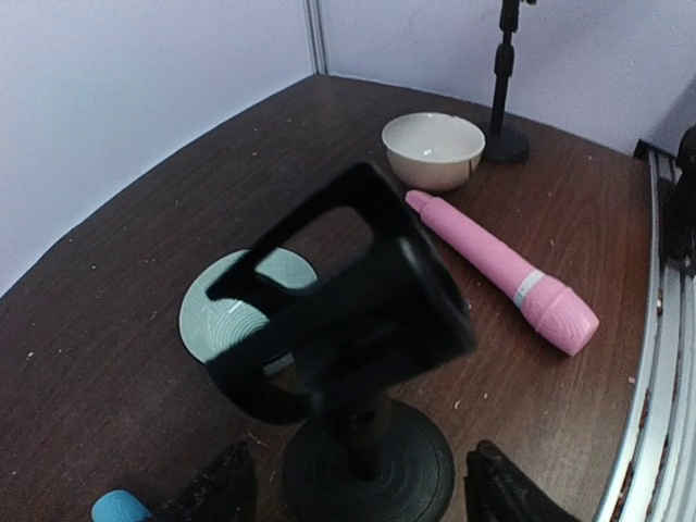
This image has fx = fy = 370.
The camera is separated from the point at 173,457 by 23.4 cm.
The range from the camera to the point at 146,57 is 45.6 cm.
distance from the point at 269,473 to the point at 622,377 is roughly 29.0 cm
